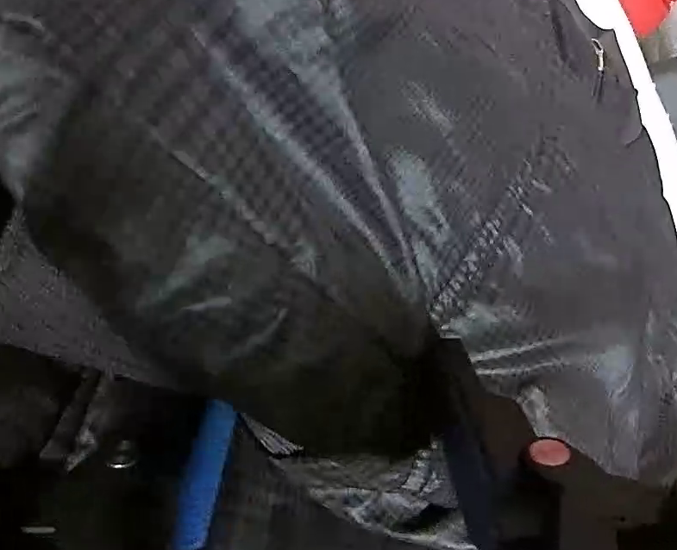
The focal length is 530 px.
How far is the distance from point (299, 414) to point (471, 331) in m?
0.048

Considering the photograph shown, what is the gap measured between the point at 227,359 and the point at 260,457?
2.7 centimetres

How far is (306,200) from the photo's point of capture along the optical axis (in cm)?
9.8

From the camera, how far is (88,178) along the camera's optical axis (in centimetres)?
8.1

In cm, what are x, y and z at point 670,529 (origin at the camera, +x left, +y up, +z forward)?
(-5.3, -4.3, 6.7)

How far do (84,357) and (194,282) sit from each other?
0.97 inches

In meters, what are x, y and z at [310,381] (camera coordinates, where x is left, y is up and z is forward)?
(0.005, -0.021, 0.103)

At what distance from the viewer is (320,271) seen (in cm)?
9.9

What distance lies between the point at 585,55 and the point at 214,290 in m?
0.271

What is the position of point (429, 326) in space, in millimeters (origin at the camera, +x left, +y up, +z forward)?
(-20, -12, 118)

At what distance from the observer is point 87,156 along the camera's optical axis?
0.264 ft

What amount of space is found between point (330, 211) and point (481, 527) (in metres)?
0.063

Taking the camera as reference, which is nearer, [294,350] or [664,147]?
[294,350]

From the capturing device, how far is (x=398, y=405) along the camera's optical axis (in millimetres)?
111

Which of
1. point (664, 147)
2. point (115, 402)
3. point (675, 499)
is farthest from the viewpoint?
point (664, 147)

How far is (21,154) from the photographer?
0.075 meters

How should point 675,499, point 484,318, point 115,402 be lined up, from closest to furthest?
1. point 675,499
2. point 115,402
3. point 484,318

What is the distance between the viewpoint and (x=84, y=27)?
77mm

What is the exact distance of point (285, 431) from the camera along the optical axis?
107 millimetres

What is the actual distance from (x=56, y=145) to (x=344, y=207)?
5.5cm

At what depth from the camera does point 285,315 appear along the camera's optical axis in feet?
0.320

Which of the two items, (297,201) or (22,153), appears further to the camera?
(297,201)
